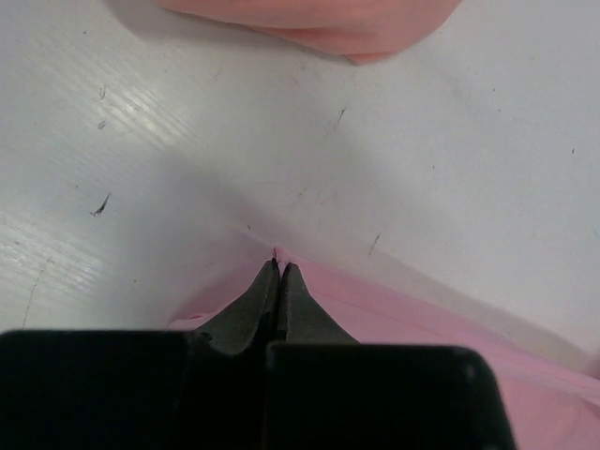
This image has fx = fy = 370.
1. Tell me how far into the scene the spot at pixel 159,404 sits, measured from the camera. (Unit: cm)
3.1
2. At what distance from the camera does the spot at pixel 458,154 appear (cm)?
26.6
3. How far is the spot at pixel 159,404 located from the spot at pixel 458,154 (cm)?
27.6
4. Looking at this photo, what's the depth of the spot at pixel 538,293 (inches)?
12.8
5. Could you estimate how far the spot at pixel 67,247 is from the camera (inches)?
7.2
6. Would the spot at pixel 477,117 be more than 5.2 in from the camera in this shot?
yes
